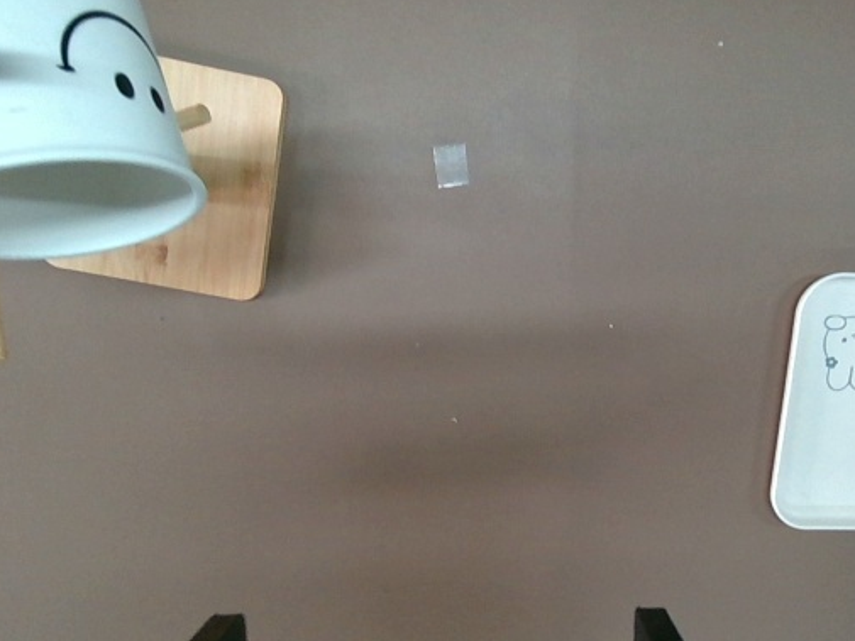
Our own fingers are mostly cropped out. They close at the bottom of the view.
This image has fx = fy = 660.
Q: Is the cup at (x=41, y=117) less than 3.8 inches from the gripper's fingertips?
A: No.
